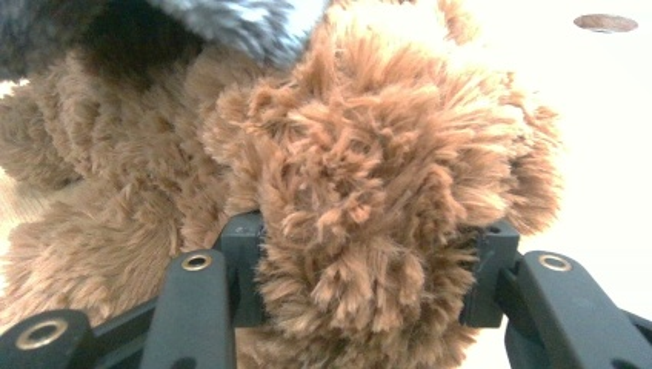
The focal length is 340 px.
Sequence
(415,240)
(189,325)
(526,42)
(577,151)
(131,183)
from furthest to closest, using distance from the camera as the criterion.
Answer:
(526,42)
(577,151)
(131,183)
(415,240)
(189,325)

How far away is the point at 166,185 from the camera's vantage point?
11.1 cm

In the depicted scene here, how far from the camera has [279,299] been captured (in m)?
0.076

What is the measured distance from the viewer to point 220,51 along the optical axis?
0.287 ft

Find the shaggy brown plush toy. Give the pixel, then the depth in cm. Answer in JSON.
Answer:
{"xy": [362, 202], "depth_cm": 7.1}

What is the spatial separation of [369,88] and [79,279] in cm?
11.5

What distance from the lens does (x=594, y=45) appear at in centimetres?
28.2

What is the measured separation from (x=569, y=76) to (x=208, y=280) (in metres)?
0.301

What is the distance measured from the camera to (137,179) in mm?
119

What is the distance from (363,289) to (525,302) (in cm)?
3.2

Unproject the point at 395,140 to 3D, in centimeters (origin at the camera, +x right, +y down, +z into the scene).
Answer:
(1.5, -0.9, 7.1)

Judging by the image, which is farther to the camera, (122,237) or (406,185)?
(122,237)

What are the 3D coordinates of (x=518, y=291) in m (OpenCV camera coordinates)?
(0.040, 0.022, 0.068)

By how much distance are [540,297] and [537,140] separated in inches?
1.69

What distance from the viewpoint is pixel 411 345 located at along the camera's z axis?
0.261 ft

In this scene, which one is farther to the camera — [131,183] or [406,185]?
[131,183]

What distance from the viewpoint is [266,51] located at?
0.079 meters

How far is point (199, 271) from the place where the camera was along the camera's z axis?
66 mm
